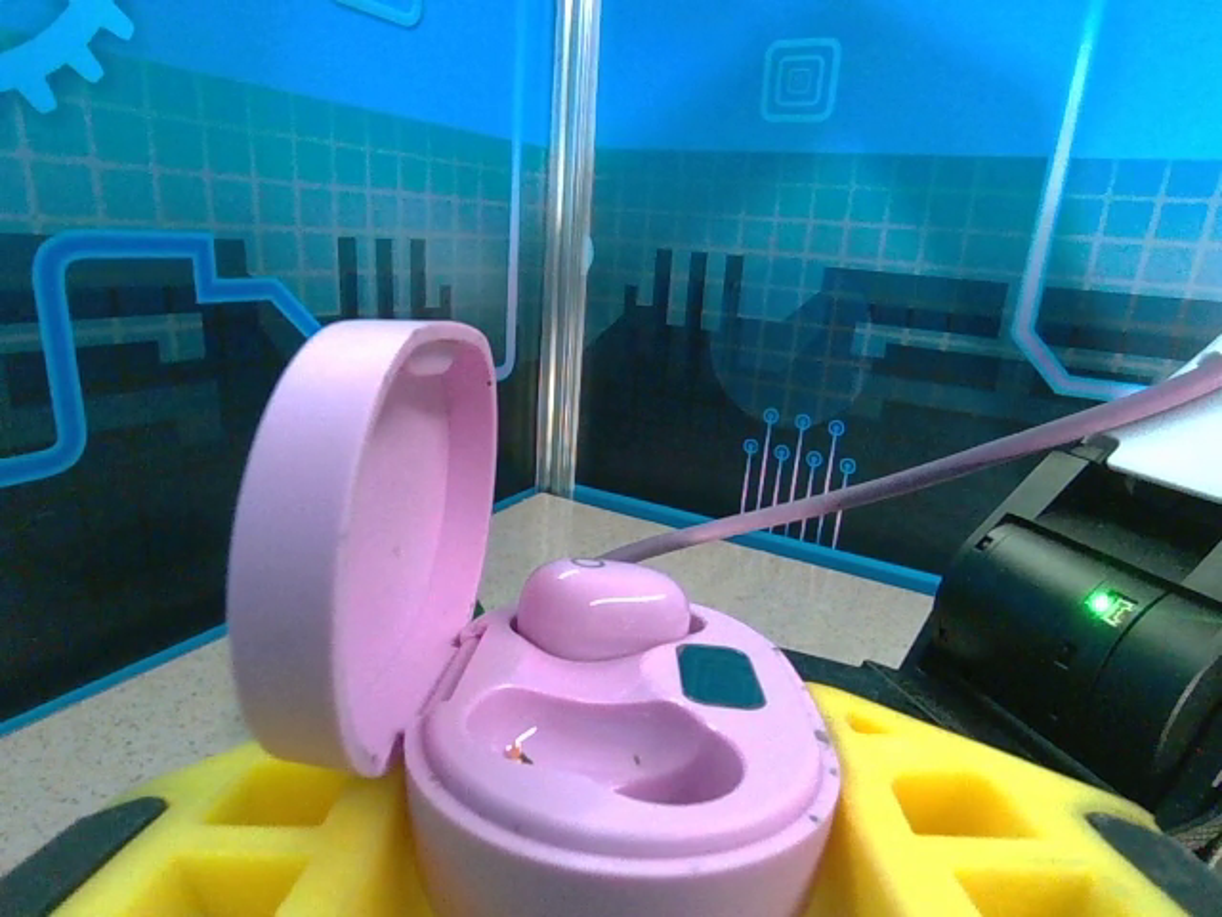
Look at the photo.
Going to the lid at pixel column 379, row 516 after the earbud at pixel column 583, row 610, would the gripper head right or left?
left
To touch the earbud at pixel column 583, row 610 and then the lid, should the gripper travel to the left or right?
left
